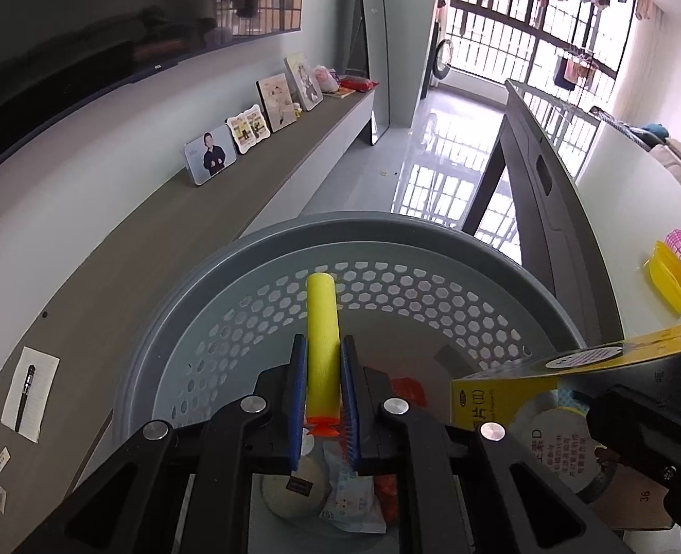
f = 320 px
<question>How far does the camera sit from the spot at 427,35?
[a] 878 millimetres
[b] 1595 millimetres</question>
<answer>[b]</answer>
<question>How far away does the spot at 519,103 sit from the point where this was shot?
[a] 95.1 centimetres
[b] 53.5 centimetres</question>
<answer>[b]</answer>
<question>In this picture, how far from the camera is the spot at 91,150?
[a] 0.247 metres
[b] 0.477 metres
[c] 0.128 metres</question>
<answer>[b]</answer>
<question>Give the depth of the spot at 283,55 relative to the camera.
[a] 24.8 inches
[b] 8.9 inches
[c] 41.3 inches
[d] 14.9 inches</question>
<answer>[c]</answer>
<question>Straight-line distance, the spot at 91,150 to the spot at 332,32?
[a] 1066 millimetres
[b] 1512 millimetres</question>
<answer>[b]</answer>
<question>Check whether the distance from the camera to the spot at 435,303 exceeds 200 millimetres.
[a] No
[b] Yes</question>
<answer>[b]</answer>
